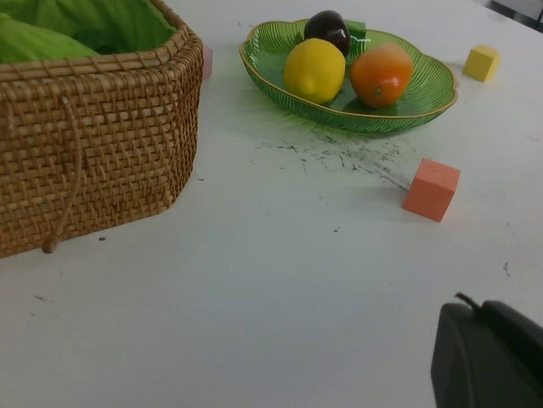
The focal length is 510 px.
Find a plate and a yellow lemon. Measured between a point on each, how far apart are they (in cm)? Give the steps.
Plate: at (427, 98), depth ≈ 56.9 cm
Yellow lemon: at (314, 67), depth ≈ 51.9 cm
Difference in the image plane ≈ 13.1 cm
Depth difference = 56.9 − 51.9 = 5.0 cm
Total distance = √(difference in the image plane² + depth difference²) = √(13.1² + 5.0²) = 14.0 cm
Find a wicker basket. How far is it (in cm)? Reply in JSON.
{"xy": [53, 140], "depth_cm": 30.2}
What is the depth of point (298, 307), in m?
0.35
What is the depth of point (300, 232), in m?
0.41
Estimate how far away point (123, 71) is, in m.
0.31
